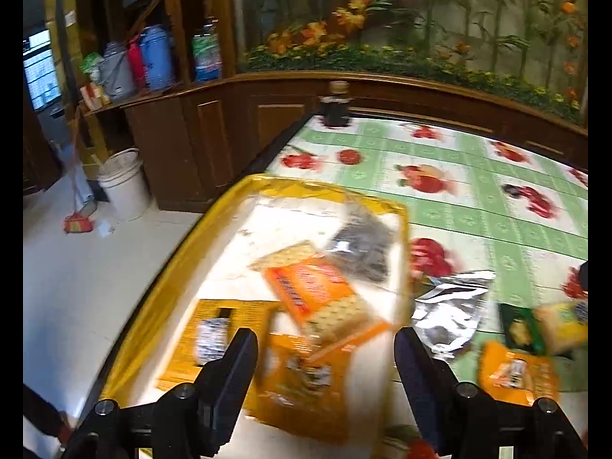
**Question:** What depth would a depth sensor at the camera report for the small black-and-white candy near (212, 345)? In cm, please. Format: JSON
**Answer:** {"value_cm": 17.4}

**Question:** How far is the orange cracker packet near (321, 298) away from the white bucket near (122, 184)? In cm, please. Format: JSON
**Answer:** {"value_cm": 176.0}

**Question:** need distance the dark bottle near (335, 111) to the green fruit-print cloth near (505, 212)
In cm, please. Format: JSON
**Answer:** {"value_cm": 37.5}

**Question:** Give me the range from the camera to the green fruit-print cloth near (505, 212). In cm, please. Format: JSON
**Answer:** {"value_cm": 34.4}

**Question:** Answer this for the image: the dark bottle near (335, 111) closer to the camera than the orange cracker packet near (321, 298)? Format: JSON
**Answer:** {"value": false}

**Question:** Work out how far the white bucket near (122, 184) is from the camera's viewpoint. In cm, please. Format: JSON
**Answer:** {"value_cm": 152.6}

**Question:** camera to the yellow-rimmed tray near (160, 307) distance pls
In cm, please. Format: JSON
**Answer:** {"value_cm": 21.3}

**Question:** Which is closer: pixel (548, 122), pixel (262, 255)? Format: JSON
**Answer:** {"value": "pixel (262, 255)"}

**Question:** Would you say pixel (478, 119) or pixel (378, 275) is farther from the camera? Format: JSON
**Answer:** {"value": "pixel (478, 119)"}

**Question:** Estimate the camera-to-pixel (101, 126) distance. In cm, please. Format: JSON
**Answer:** {"value_cm": 148.1}

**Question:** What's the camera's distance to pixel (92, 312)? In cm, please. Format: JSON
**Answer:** {"value_cm": 114.6}

